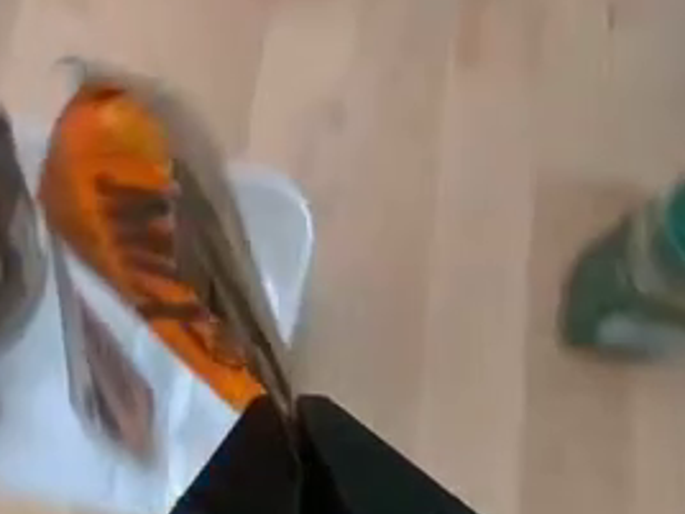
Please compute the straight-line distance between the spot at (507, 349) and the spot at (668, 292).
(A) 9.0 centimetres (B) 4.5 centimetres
A
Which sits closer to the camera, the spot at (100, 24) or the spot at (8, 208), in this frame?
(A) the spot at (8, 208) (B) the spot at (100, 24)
A
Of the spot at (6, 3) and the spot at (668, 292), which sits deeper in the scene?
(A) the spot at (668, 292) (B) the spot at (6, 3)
B
